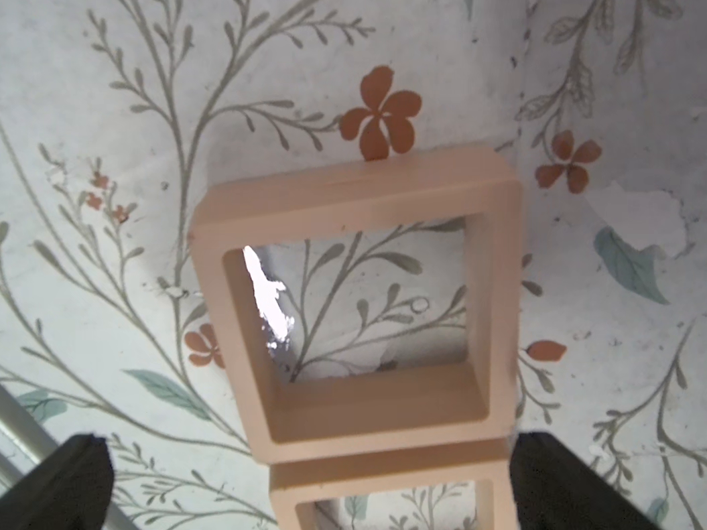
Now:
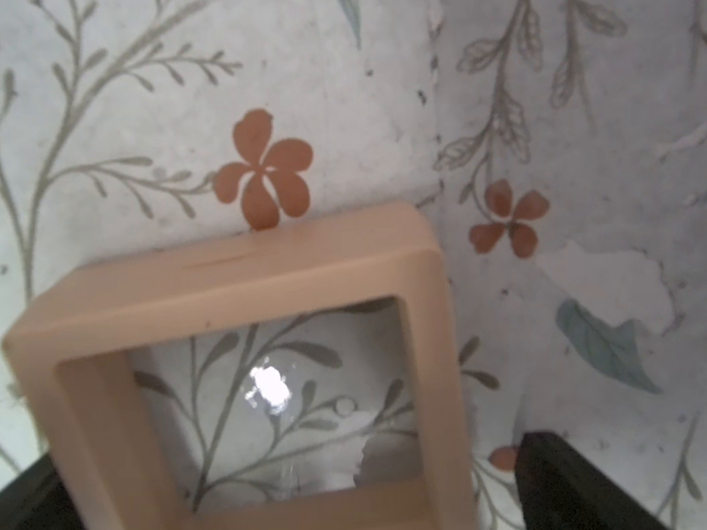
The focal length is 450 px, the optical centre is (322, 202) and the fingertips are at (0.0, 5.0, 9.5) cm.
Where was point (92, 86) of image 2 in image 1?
[253, 42]
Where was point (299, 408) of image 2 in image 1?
[384, 304]
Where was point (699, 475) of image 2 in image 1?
[687, 369]
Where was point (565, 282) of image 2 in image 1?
[605, 213]
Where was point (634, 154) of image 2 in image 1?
[673, 114]
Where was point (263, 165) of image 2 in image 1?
[380, 111]
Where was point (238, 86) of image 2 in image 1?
[369, 47]
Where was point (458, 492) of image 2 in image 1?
[504, 367]
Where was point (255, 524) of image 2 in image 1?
[342, 389]
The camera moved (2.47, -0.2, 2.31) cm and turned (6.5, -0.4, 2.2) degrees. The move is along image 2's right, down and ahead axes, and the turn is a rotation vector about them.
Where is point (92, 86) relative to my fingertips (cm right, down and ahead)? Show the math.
Match in image 1: (253, 42)
Lens distortion: small
Without the rotation = (253, 42) rotated by (-6.5, 0.4, -2.2) degrees = (253, 100)
Disparity in x = 253 - 92 = 161 px
Pixels from centre = 253 - 322 = -69 px
Depth = (focal length * move right - pixels from centre * move ahead) / disparity = (450 * 2.47 - (-69) * 2.31) / 161 = (1111.5 - (-159.39)) / 161 = 1270.89 / 161 = 7.9 cm
Right of the camera = (x - centre x) * depth / focal length = (92 - 322) * 7.9 / 450 = -4.0 cm
Down from the camera = (y - centre y) * depth / focal length = (86 - 202) * 7.9 / 450 = -2.0 cm
From the fingertips = (right, down, depth) - fingertips = (-4.0, -2.0, 7.9) - (0.0, 5.0, 9.5) = (-4.0, -7.0, -1.6) cm
Between the fingers? no
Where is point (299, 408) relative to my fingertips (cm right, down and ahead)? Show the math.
Match in image 1: (384, 304)
Lens distortion: small
Without the rotation = (384, 304) rotated by (-6.5, 0.4, -2.2) degrees = (394, 357)
Disparity in x = 394 - 299 = 95 px
Pixels from centre = 394 - 322 = 72 px
Depth = (focal length * move right - pixels from centre * move ahead) / disparity = (450 * 2.47 - 72 * 2.31) / 95 = (1111.5 - 166.32) / 95 = 945.18 / 95 = 9.9 cm
Right of the camera: about -0.5 cm
Down from the camera: about 4.3 cm
From the fingertips = (right, down, depth) - fingertips = (-0.5, 4.3, 9.9) - (0.0, 5.0, 9.5) = (-0.5, -0.7, 0.4) cm
Between the fingers? maybe
